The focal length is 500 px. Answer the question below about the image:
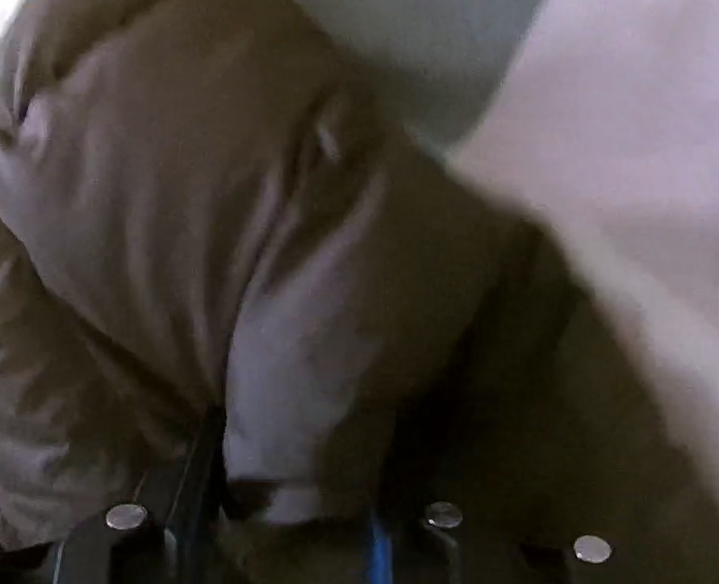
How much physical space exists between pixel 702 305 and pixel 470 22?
0.362 feet

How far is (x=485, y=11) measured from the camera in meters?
0.14

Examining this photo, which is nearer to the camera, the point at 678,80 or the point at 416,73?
the point at 678,80

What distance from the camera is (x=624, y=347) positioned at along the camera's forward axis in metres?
0.13

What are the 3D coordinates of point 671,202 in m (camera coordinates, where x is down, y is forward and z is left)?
(-0.025, 0.120, -0.090)

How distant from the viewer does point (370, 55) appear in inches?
6.14

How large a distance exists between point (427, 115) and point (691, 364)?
0.361ft

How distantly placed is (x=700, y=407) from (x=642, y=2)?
0.12 meters

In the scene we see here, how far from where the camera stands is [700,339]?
0.12 metres

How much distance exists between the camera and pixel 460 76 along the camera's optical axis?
146mm

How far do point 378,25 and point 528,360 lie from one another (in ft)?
0.39

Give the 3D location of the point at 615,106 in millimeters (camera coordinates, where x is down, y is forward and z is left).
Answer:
(-54, 127, -78)

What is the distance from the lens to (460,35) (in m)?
0.14

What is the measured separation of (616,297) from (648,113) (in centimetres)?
5.5

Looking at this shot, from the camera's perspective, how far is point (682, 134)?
118 millimetres

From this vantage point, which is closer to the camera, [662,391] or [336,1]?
[662,391]

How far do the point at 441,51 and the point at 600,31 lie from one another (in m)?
0.05

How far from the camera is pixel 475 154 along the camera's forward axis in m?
0.15

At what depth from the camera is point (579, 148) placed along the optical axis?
0.13 m

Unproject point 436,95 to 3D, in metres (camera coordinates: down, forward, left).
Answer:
(-0.062, 0.150, -0.026)

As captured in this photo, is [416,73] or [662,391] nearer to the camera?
[662,391]
